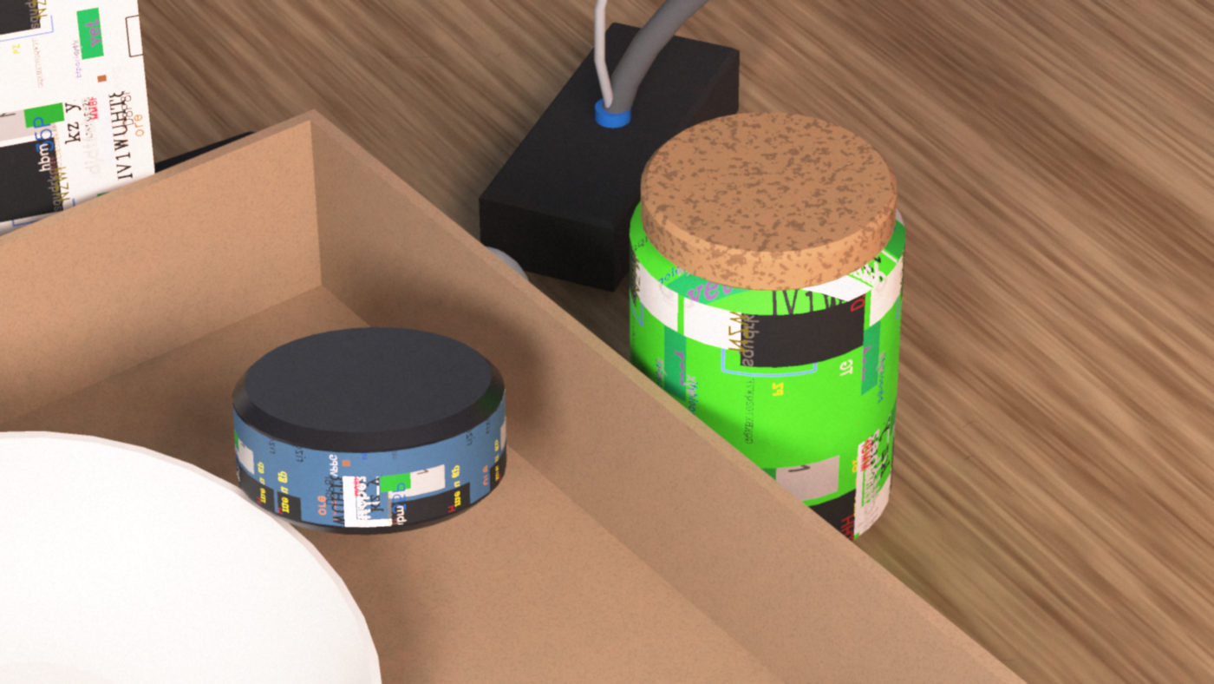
Operator: If you stretched a string from the jar at (777, 300) straight to the can at (369, 430), how long would it be? Use a full sentence.
Robot: Taking depth into account, the jar at (777, 300) and the can at (369, 430) are 13.3 cm apart.
Operator: Are the camera and point (338, 365) less than 200 cm apart?
Robot: yes
Operator: depth from camera for point (446, 138)
Use a full sentence.
Robot: Point (446, 138) lies at roughly 135.8 cm from the camera.
Operator: Which is nearer to the camera, would you say: point (851, 75) or point (1063, 647)? Use a full sentence.
Robot: In this photo, of point (851, 75) and point (1063, 647), the one closer to the camera is point (1063, 647).
Operator: Judging from the image, how far is point (1063, 647) from point (375, 568)? Tell me briefly.
Robot: Straight-line distance, point (1063, 647) to point (375, 568): 22.5 cm.
Operator: Depth reading at the jar at (777, 300)? Use a full sentence.
Robot: The depth of the jar at (777, 300) is 109.0 cm.
Operator: In three-dimensional space, how far apart are point (879, 293) and point (22, 3)? Use a full sentence.
Robot: A straight line from point (879, 293) to point (22, 3) would be 29.8 cm long.
